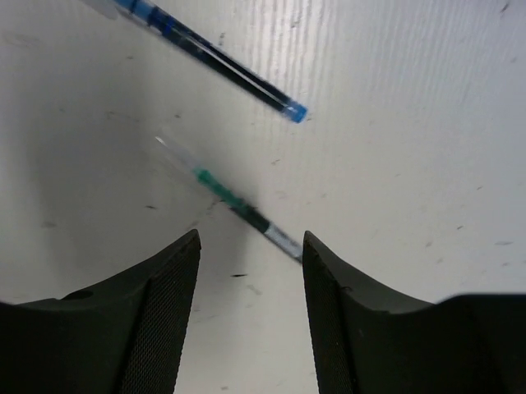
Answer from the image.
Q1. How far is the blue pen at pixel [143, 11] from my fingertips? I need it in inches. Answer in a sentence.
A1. Measured at the fingertips, my distance to the blue pen at pixel [143, 11] is 4.3 inches.

